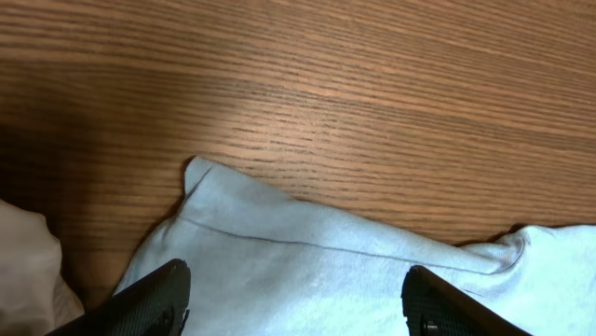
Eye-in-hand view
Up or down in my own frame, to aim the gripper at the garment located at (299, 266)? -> down
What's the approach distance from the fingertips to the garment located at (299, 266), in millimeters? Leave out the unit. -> 54
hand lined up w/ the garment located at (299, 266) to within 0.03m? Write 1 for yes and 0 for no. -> 0
